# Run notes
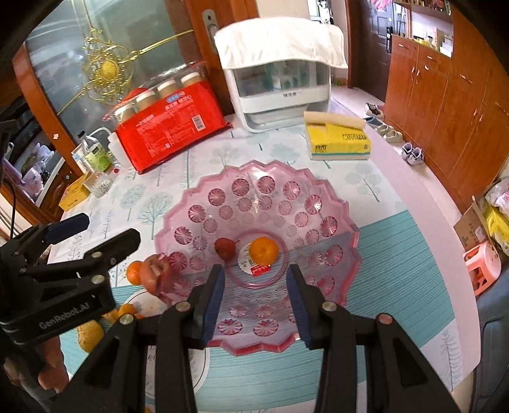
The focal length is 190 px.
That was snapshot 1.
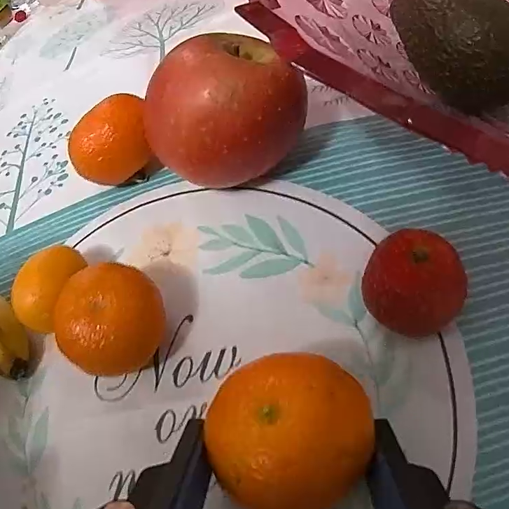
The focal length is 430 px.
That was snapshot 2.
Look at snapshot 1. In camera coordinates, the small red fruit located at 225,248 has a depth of 281mm.
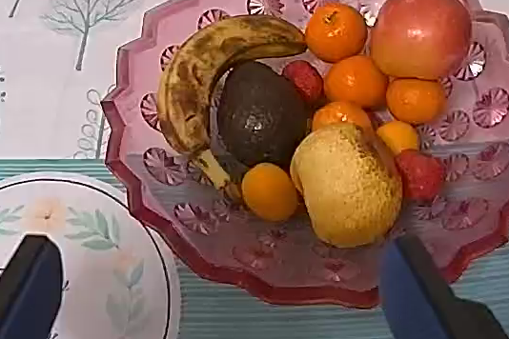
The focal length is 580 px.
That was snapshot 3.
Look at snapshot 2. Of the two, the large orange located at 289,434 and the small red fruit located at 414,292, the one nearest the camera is the large orange.
